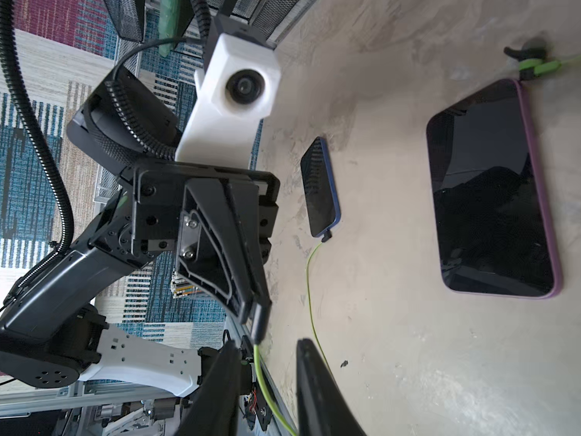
Project the fingertip-to-purple-edged phone at (x=494, y=223) vector onto the approach axis: how long is it, in cm? Roughly is fine. Tell me briefly.
11 cm ahead.
What's the left-right separation from the fingertips to the purple-edged phone at (x=494, y=223), in cm? Roughly is fine. Answer in a sentence.
It's 17 cm to the right.
how far do the fingers have to go forward to get to the blue-edged phone at (x=322, y=200)
In cm, please. Roughly is fine. Tell me briefly.
Estimated 31 cm.
Does the blue-edged phone at (x=322, y=200) appear on the right-hand side relative to the gripper? Yes or no?
Yes.
